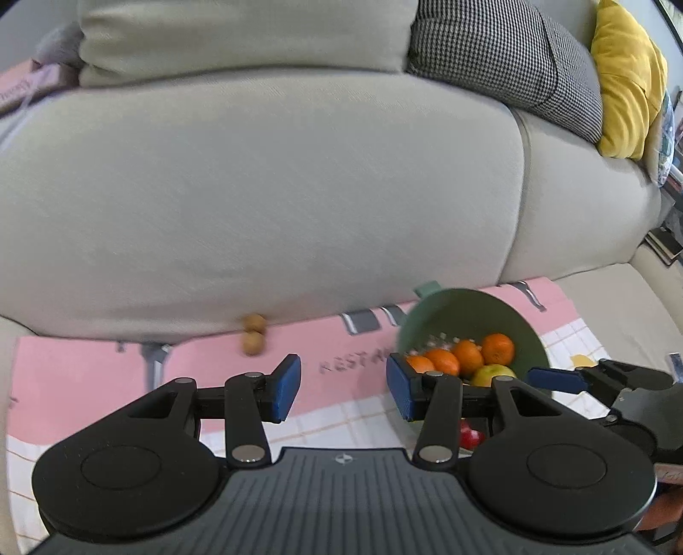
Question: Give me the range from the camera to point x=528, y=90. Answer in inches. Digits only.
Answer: 14.1

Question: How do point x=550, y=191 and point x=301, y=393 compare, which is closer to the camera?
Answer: point x=301, y=393

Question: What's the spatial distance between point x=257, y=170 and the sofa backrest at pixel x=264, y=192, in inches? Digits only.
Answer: 0.9

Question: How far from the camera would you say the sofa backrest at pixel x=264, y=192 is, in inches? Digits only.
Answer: 11.6

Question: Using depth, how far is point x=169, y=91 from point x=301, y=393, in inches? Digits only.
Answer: 13.1

